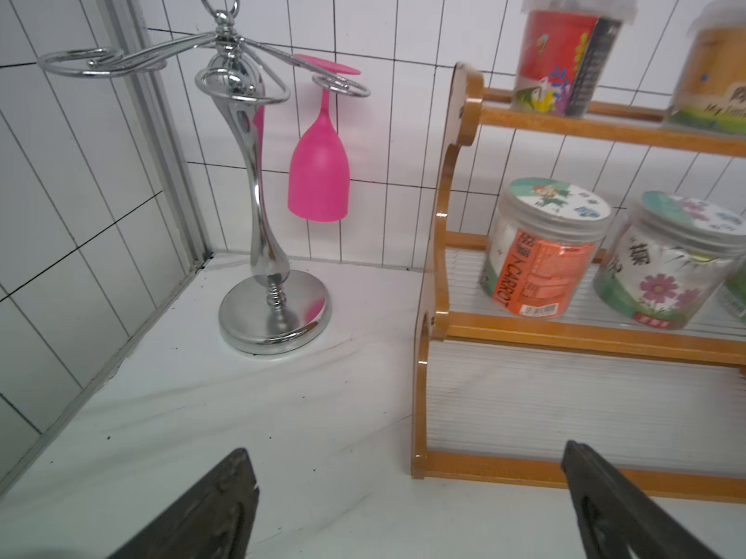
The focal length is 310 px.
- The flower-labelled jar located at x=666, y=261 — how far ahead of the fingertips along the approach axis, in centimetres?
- 15.2 centimetres.
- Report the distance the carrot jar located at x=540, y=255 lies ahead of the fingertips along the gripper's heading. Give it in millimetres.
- 149 millimetres or so.
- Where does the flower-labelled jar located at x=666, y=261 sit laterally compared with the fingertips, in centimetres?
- Estimate: 19.6 centimetres right.
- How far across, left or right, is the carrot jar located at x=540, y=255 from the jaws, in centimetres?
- That's 10.0 centimetres right.
